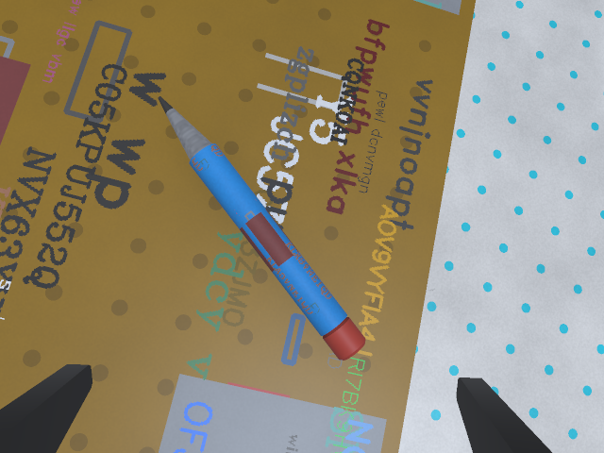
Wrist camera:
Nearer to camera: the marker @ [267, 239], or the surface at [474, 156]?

The marker @ [267, 239]

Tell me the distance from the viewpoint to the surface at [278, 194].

About 7.1 inches

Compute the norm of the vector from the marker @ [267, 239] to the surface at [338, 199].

About 1.3 inches

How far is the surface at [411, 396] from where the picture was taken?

About 6.9 inches

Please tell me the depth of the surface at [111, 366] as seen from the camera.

About 6.3 inches

